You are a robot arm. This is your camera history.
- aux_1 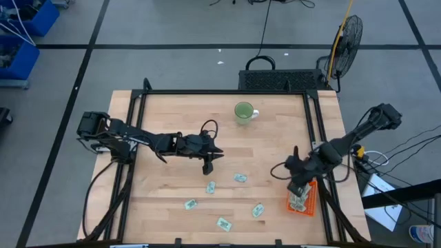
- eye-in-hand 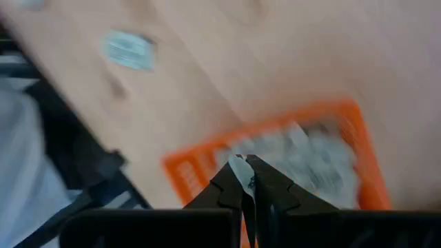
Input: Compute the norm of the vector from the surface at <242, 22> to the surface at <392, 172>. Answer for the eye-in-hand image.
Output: 17.0 cm
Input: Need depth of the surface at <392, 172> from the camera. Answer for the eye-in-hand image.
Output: 17.6 cm
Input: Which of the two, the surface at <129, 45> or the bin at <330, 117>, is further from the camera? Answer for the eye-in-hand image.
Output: The surface at <129, 45>
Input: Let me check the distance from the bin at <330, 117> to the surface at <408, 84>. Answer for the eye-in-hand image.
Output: 5.4 cm
